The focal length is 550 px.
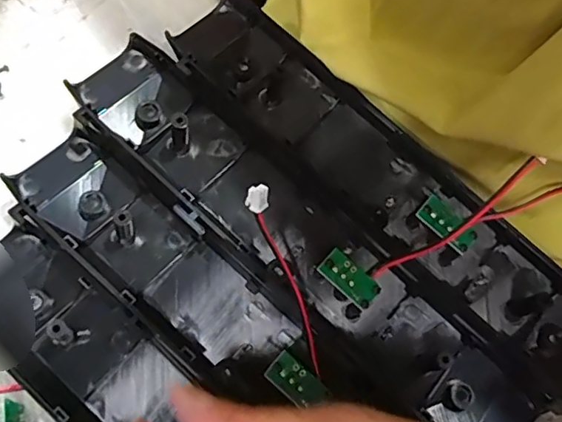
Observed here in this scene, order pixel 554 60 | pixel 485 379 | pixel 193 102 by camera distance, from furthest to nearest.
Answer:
pixel 193 102 > pixel 485 379 > pixel 554 60

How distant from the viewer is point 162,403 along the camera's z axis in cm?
26.2

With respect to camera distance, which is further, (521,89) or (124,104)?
(124,104)

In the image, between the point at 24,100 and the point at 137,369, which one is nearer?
the point at 137,369

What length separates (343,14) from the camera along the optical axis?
29.1 cm

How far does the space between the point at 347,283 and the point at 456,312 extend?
64mm

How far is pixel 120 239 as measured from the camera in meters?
0.279

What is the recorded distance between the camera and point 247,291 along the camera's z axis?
10.77 inches

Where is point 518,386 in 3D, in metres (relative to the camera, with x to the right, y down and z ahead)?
(0.114, 0.084, 0.259)

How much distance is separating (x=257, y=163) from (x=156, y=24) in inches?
3.74

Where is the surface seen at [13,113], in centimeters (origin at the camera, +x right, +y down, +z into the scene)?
(-13.9, -5.1, 29.2)

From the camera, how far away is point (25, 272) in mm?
272

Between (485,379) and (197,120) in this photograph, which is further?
(197,120)

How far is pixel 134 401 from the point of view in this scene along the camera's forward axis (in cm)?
26.3

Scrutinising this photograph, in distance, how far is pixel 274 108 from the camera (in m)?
0.293

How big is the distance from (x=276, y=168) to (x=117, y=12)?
0.121m

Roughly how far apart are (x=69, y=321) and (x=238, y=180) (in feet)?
0.350

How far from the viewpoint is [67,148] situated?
282 millimetres

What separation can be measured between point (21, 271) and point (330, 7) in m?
0.208

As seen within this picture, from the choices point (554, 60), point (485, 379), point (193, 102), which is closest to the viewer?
point (554, 60)

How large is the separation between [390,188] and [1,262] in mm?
195

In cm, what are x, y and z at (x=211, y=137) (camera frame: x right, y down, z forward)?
(-3.6, -3.9, 29.1)

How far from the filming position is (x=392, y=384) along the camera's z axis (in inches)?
10.45
